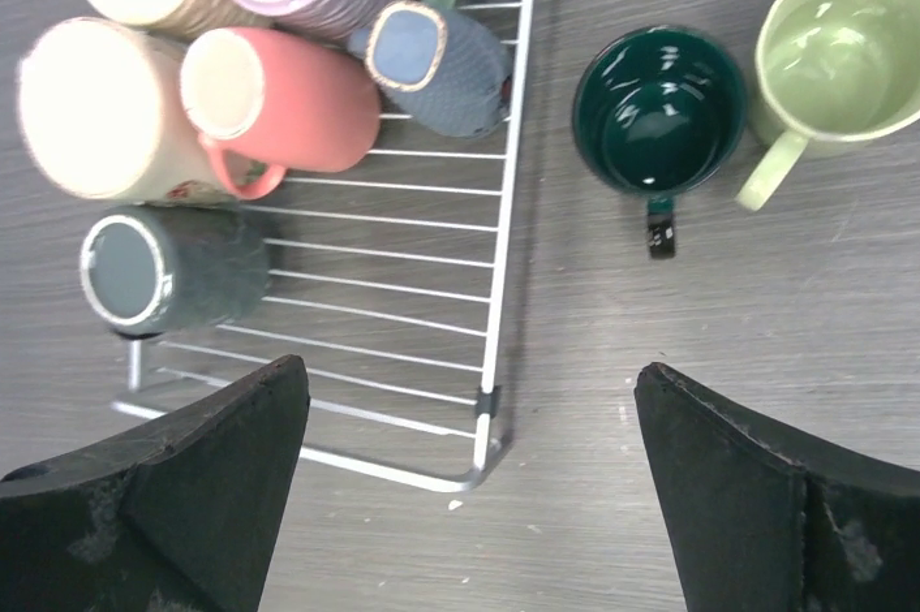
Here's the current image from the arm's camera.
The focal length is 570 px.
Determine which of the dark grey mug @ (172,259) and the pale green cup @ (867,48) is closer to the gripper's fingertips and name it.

the dark grey mug

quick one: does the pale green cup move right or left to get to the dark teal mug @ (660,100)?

left

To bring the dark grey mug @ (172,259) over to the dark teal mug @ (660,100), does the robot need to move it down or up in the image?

up

